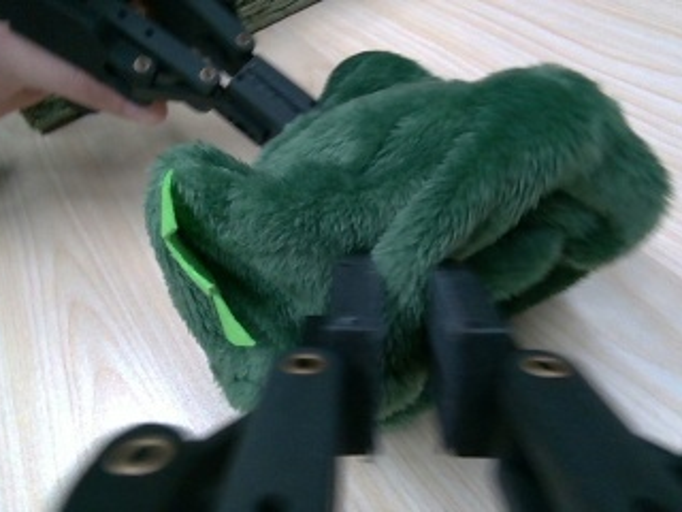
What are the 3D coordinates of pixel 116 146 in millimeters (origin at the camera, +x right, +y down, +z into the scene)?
(-137, -67, 284)

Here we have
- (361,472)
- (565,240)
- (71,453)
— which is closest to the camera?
(565,240)

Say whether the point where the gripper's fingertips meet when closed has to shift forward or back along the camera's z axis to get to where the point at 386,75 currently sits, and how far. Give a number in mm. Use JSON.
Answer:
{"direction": "forward", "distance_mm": 79}

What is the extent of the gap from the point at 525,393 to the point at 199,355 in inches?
5.90

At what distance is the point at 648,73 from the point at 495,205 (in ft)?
0.700

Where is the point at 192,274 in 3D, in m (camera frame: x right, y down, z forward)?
(-0.036, 0.004, 0.115)

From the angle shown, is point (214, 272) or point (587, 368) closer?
point (214, 272)

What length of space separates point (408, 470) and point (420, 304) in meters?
0.083

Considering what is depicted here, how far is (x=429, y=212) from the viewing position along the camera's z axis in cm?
8.6

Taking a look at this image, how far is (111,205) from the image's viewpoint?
0.252 m

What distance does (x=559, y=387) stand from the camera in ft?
0.213

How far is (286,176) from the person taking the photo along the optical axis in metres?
0.117

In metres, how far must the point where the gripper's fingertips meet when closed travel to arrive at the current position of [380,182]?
0.027

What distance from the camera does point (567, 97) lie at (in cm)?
10.3

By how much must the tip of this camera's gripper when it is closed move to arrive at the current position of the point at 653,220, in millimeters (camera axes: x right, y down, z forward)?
(69, -18, 4)

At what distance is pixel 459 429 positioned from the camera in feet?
0.253

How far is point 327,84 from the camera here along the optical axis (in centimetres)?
20.2

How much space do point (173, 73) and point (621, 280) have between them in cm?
18.3

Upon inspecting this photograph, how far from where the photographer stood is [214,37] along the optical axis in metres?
0.184

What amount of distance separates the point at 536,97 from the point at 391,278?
56mm

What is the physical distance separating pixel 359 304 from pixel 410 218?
0.020m

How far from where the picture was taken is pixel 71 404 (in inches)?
7.34

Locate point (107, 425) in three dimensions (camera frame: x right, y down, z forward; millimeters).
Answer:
(-89, 65, 178)

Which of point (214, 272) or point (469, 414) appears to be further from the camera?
point (214, 272)

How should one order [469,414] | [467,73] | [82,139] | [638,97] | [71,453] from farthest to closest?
[82,139] → [467,73] → [638,97] → [71,453] → [469,414]

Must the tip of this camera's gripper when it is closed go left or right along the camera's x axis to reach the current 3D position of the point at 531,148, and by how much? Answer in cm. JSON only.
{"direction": "right", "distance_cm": 2.9}
